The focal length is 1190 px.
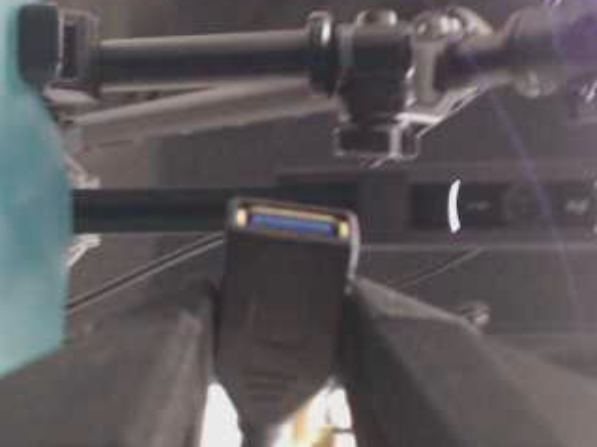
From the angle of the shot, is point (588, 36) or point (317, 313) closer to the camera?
point (317, 313)

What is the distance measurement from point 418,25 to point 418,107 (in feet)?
0.159

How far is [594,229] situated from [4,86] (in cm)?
26.8

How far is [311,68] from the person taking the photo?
0.567 m

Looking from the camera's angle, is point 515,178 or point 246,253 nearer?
point 246,253

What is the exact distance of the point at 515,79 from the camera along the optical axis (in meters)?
0.566

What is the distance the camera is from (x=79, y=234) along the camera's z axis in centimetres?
56.2

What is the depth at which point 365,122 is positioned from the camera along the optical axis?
568 mm

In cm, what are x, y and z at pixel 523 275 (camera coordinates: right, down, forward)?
(14.1, 3.3, 76.1)

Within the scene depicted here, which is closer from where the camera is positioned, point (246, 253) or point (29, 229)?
point (246, 253)

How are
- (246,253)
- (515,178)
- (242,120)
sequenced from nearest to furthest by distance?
(246,253) → (515,178) → (242,120)

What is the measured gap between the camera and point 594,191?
49.6 cm

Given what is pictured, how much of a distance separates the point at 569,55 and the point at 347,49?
0.329ft

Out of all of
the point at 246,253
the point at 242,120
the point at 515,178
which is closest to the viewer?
the point at 246,253

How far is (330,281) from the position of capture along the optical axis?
155 mm

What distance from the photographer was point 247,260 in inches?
6.10

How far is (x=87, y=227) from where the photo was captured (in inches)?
21.67

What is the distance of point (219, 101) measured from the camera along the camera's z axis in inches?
27.09

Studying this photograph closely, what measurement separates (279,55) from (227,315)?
16.72 inches

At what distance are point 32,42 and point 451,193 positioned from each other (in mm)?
201

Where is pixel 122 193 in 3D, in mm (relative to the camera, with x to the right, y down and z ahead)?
(-81, -14, 546)

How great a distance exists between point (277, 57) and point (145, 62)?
0.214ft

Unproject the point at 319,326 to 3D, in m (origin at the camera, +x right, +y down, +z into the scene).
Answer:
(0.003, 0.013, 0.156)
